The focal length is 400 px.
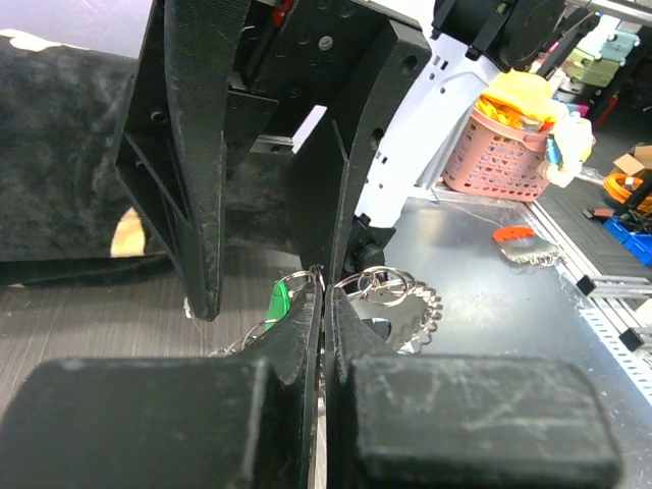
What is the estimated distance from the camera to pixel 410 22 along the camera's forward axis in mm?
158

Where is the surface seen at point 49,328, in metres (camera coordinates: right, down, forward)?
(-0.293, 0.087, 0.419)

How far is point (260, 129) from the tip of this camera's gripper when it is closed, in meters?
0.086

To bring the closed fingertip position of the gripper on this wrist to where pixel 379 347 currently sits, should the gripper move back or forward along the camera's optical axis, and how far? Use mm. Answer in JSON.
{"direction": "back", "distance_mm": 63}

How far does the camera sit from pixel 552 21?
33.8cm

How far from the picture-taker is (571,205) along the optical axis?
2939mm

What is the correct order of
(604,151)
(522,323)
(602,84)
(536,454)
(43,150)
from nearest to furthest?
(536,454) < (43,150) < (522,323) < (604,151) < (602,84)

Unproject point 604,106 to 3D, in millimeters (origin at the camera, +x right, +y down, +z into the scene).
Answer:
(2802, -1407, 3975)

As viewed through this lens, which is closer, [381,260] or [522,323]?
[381,260]

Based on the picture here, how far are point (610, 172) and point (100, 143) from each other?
4.139 m

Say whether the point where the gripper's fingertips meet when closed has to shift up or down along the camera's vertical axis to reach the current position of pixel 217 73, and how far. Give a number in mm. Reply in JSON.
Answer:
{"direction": "up", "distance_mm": 71}

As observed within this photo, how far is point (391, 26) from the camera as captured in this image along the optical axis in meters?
0.152

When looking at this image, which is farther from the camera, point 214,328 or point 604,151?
point 604,151

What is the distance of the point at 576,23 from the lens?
3.321ft

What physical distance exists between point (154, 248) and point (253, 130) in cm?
27.7

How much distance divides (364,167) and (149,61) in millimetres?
94

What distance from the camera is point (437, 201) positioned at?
0.812 m

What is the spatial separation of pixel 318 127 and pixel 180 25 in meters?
0.085

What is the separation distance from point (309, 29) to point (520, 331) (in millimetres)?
571

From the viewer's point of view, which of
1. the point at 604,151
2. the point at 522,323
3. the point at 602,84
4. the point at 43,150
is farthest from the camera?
the point at 602,84

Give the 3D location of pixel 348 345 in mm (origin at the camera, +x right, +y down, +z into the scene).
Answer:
(5, 22, 87)

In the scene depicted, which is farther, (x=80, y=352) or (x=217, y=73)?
(x=80, y=352)

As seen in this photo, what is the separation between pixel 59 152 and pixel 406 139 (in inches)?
13.00

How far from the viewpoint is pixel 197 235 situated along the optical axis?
0.147 meters

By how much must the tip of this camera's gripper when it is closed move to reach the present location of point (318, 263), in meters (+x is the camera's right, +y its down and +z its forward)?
(-0.001, -0.009, 0.040)

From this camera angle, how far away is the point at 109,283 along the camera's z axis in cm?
46.9

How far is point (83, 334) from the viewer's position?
423 millimetres
